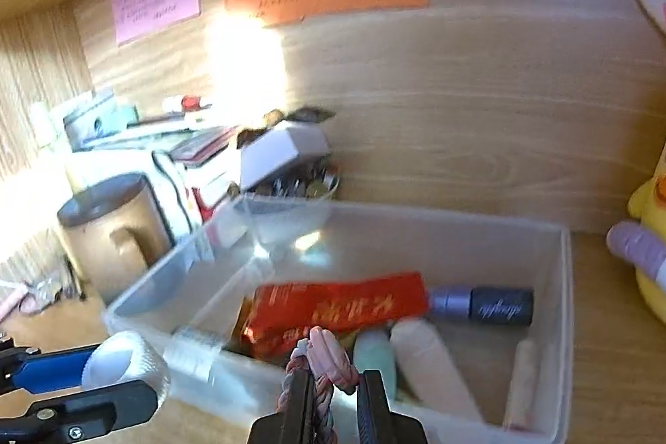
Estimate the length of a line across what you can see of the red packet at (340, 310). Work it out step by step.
Physical size ≈ 12.2 cm
Edge pixels: (246, 323), (428, 299)
Size in the image = √((428 - 246)² + (323 - 299)²) = 184 px
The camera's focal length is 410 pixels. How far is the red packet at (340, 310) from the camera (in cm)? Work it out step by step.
Depth = focal length × physical size / size in the image = 410 × 12.2 / 184 = 27.2 cm
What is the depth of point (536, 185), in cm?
34.1
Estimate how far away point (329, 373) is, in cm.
12.5
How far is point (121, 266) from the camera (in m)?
0.319
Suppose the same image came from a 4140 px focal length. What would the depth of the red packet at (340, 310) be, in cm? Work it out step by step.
Depth = focal length × physical size / size in the image = 4140 × 12.2 / 184 = 274.5 cm
